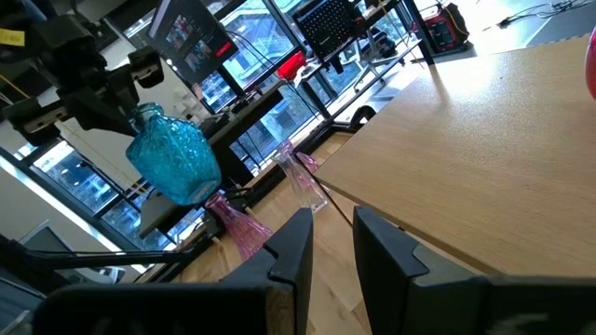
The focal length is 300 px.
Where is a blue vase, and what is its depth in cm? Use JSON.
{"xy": [170, 156], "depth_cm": 33.4}
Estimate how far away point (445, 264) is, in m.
0.065
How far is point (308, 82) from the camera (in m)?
2.821
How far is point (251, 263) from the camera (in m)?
0.065
